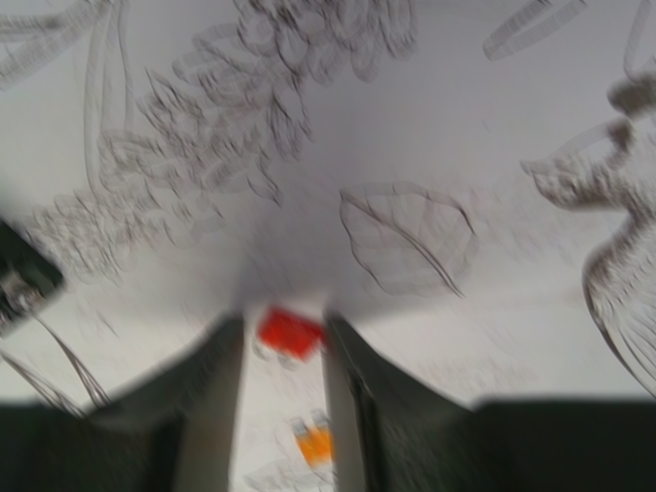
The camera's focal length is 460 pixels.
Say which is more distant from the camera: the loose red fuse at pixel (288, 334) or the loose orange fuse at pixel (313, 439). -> The loose orange fuse
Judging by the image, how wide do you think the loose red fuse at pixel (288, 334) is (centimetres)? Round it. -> Approx. 2 centimeters
